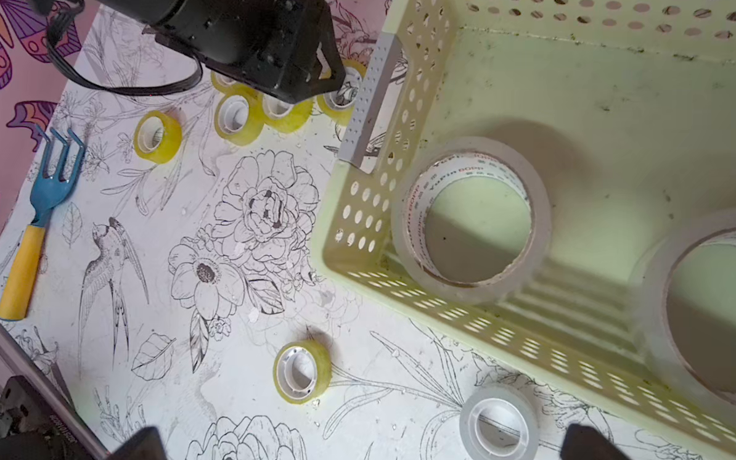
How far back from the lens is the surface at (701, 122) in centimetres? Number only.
25.5
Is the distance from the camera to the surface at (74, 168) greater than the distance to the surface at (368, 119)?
Yes
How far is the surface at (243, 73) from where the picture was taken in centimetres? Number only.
24.9
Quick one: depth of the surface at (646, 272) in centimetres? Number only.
21.6
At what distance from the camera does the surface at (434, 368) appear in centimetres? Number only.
29.8
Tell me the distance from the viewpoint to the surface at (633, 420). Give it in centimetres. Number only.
17.9
